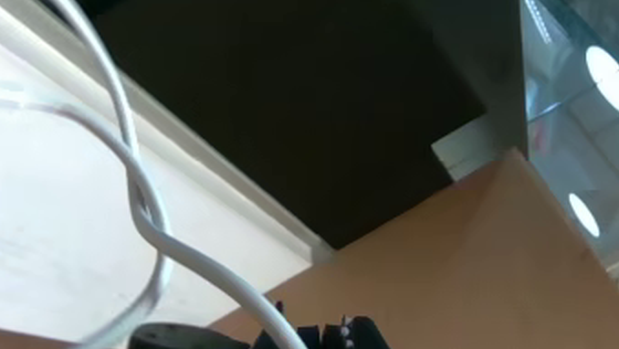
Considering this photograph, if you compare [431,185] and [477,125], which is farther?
[431,185]

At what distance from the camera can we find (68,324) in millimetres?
890

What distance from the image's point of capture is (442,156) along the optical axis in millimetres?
1084

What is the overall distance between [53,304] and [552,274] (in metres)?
0.733

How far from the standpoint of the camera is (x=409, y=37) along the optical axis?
774mm

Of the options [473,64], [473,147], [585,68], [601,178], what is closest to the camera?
[473,64]

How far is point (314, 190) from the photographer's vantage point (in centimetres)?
99.4

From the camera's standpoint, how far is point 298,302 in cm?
108.2

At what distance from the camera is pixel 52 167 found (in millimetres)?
597

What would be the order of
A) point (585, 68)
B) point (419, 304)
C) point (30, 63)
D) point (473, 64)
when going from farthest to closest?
point (585, 68)
point (419, 304)
point (473, 64)
point (30, 63)

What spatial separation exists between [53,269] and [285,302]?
1.484 feet

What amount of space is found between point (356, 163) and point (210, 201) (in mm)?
302

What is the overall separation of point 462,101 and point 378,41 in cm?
27.0

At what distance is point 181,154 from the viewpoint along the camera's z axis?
2.266 ft

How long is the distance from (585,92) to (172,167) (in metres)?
2.774

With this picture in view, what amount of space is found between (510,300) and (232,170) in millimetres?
481

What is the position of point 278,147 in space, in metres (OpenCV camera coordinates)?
(-0.044, -0.040, 0.855)

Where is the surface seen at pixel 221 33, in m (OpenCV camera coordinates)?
(-0.095, -0.154, 0.642)

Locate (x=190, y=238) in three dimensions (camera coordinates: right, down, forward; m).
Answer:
(-0.163, 0.087, 0.827)

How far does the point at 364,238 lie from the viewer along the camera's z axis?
3.532 feet

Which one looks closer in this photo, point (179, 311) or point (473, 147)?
point (179, 311)

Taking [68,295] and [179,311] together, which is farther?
[179,311]

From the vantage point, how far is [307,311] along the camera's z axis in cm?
106.6
